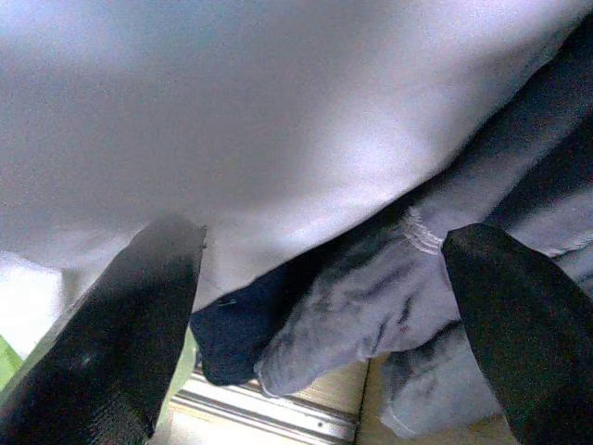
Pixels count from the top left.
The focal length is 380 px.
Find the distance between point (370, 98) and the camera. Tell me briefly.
About 9.7 cm.

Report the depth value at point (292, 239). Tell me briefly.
14.8 cm, roughly.

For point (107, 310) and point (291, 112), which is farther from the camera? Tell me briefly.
point (291, 112)

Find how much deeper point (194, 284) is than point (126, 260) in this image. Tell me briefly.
Roughly 2.3 cm.

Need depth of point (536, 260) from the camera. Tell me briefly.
The depth is 7.5 cm.

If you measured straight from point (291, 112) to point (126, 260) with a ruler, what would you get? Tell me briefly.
About 5.2 cm, straight-line.

